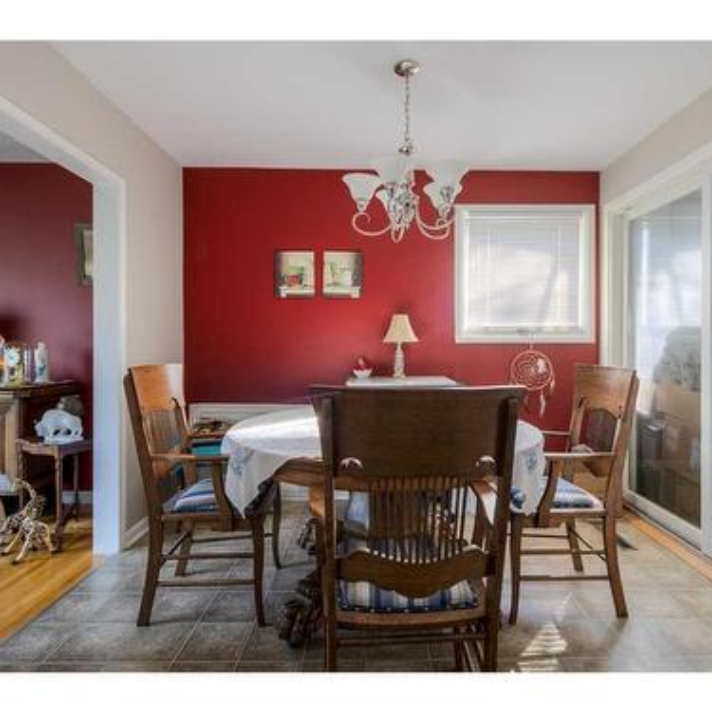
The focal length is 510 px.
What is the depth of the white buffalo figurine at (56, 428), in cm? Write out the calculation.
Opposite edges: (35, 426), (82, 426)
Actual size ≈ 28.6 cm
Size in the image = 82 - 35 = 47 px
Distance from the camera = focal length × actual size / size in the image = 510 × 28.6 / 47 = 310.3 cm
